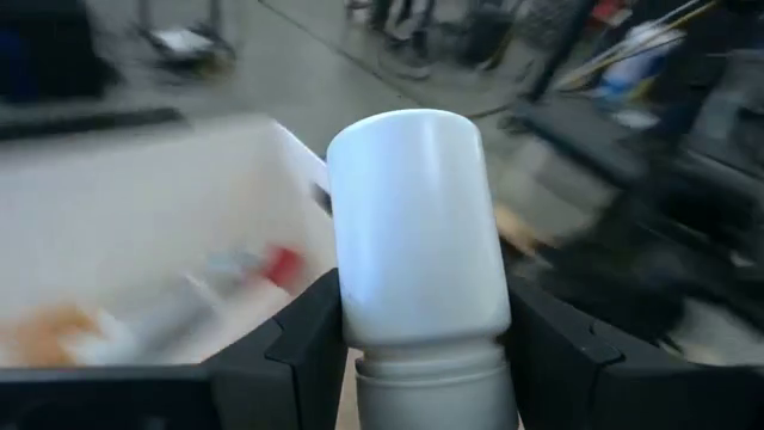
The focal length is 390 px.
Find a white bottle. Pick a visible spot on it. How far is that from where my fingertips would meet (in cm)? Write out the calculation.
Where the fingertips would meet: at (421, 287), depth ≈ 11.0 cm
White bottle: at (423, 282), depth ≈ 7.9 cm
Forward = object depth - fingertip depth = 7.9 - 11.0 = -3.1 cm
Right of the fingertips ≈ -0.2 cm
Down from the fingertips ≈ -0.6 cm
Straight-line distance = √(forward² + right² + down²) = √((-3.1)² + (-0.2)² + (-0.6)²) = 3.2 cm
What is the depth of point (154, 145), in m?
0.379
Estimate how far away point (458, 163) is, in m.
0.088
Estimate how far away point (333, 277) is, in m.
0.098
